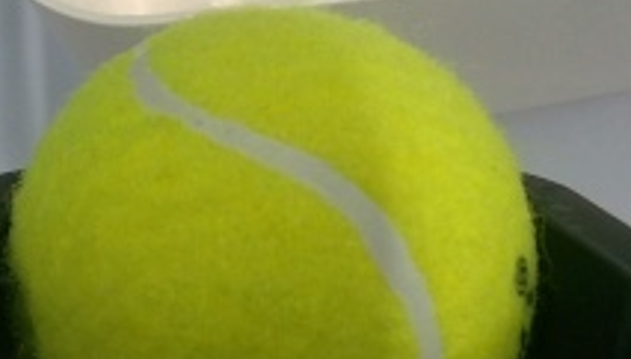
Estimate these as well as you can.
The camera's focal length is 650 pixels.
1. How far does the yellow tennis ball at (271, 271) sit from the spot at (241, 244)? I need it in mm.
4 millimetres.
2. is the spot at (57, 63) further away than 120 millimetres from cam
Yep.
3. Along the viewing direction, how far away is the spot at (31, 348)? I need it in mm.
76 millimetres.
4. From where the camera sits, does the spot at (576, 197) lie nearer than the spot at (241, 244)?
Nope.
